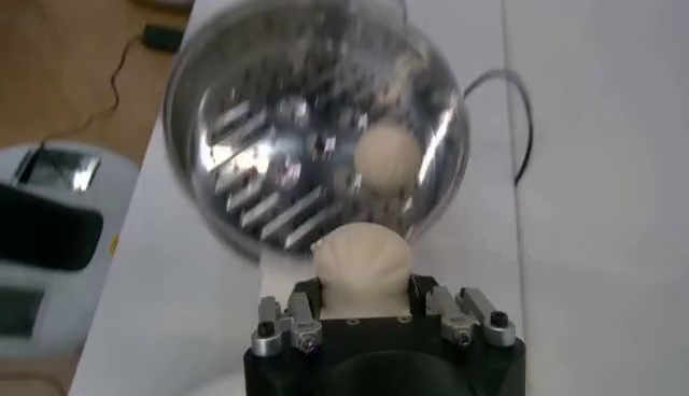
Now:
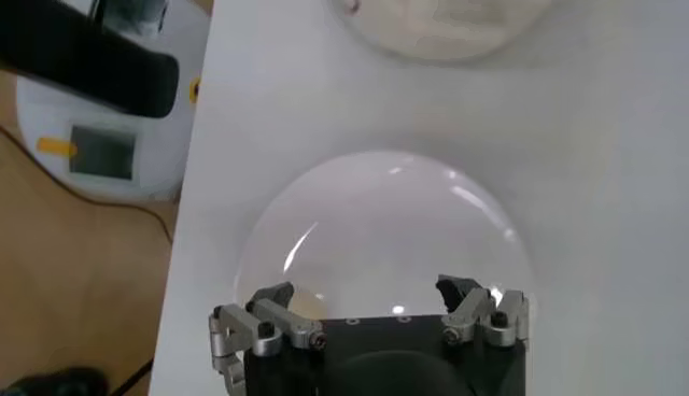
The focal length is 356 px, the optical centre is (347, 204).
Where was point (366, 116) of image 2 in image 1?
[246, 326]
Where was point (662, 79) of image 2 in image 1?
[486, 283]
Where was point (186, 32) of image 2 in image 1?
[115, 187]
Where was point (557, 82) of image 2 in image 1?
hidden
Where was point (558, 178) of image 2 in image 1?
hidden
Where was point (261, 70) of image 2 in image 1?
[155, 287]
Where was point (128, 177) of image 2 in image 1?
[28, 332]
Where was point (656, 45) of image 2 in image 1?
[479, 256]
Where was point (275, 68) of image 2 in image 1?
[168, 285]
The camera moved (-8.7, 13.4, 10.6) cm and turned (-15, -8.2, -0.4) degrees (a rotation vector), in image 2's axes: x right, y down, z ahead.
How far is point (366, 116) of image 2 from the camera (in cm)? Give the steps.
Same point in image 1: (246, 326)
Lens distortion: small
With the camera's turn undone = (246, 326) rotated by (15, 8.2, 0.4) degrees = (303, 226)
Parallax in y = 226 - 116 = 110 px
Pixels from centre = 226 - 204 = 22 px
Depth = (focal length * move down - pixels from centre * move ahead) / parallax = (356 * 13.4 - 22 * 10.6) / 110 = (4770.4 - 233.2) / 110 = 4537.2 / 110 = 41.2 cm
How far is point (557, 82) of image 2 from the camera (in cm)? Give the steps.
Same point in image 1: hidden, so can't triangulate
Estimated depth ≈ 42.3 cm
